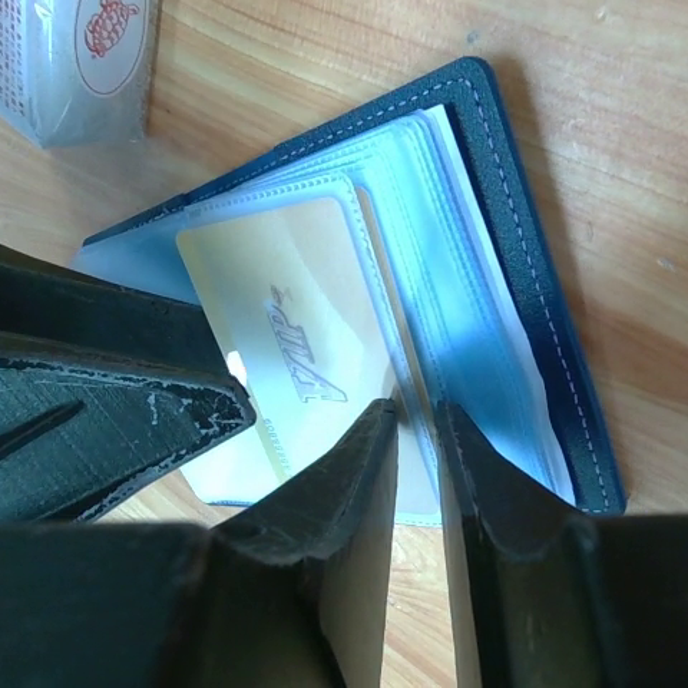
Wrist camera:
Pulling the white packet at [52, 56] toward the side edge of the photo it's closest to: right or left? Answer: left
Is it true or false that the white packet at [52, 56] lies on the side of the pocketed tan credit card at [271, 261] opposite the right? Answer: true
Scanning the photo from top to bottom, do you reach the white packet at [52, 56] after the pocketed tan credit card at [271, 261]? Answer: no
